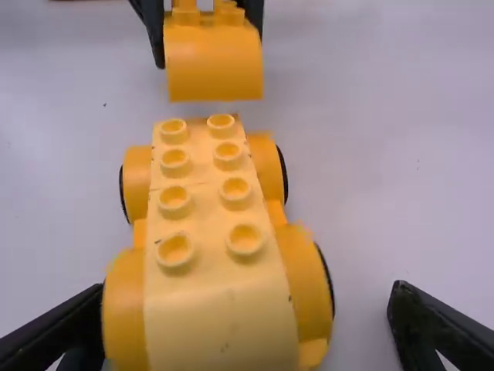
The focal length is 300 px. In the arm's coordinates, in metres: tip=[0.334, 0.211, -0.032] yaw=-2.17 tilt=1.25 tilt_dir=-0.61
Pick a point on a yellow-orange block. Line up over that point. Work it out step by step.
Yellow-orange block: pixel (214, 66)
Where the gripper would land: (250, 300)
Gap right in the image: about -0.011 m
Gap up in the image: about 0.055 m
Image right, in the arm's axes = (cos(yaw), sin(yaw)) = (cos(-2.17), sin(-2.17)) = (-0.564, -0.826)
Image up, in the arm's axes = (-sin(yaw), cos(yaw)) = (0.826, -0.564)
Move = gap right * image right + gap up * image up = -0.011 * (-0.564, -0.826) + 0.055 * (0.826, -0.564) = (0.052, -0.022) m
New position = tip + move = (0.334, 0.211) + (0.052, -0.022) = (0.386, 0.189) m
Distance to move = sqrt(0.052^2 + (-0.022)^2) = 0.056 m
Lined up before the move (within 0.02 m)? 0.056 >= 0.02, so no
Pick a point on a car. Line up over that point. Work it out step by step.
Car: pixel (204, 202)
Where the gripper would land: (250, 300)
Gap right in the image: about -0.013 m
Gap up in the image: about 0.013 m
Image right, in the arm's axes = (cos(yaw), sin(yaw)) = (cos(-2.17), sin(-2.17)) = (-0.564, -0.826)
Image up, in the arm's axes = (-sin(yaw), cos(yaw)) = (0.826, -0.564)
Move = gap right * image right + gap up * image up = -0.013 * (-0.564, -0.826) + 0.013 * (0.826, -0.564) = (0.018, 0.003) m
New position = tip + move = (0.334, 0.211) + (0.018, 0.003) = (0.352, 0.214) m
Distance to move = sqrt(0.018^2 + 0.003^2) = 0.018 m
Lined up before the move (within 0.02 m)? 0.018 < 0.02, so yes
